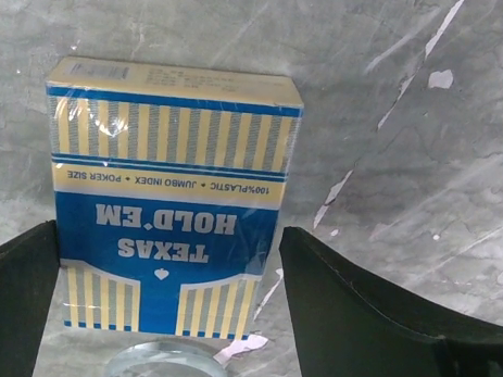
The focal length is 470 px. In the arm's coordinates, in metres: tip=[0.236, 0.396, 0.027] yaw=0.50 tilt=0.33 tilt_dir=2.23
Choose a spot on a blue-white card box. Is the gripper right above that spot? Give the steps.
Blue-white card box: pixel (174, 209)
Spot straight below the gripper: (168, 233)
Error right in the image ~ 0.003 m
Error up in the image ~ 0.018 m
Image right, in the arm's axes = (cos(yaw), sin(yaw)) = (cos(0.50), sin(0.50)) = (0.878, 0.479)
Image up, in the arm's axes = (-sin(yaw), cos(yaw)) = (-0.479, 0.878)
Move = error right * image right + error up * image up = 0.003 * (0.878, 0.479) + 0.018 * (-0.479, 0.878) = (-0.006, 0.017) m
New position = tip + move = (0.236, 0.396) + (-0.006, 0.017) = (0.230, 0.413) m
Distance to move = sqrt((-0.006)**2 + 0.017**2) = 0.018 m
Lined up (within 0.02 m)? 0.018 < 0.02, so yes
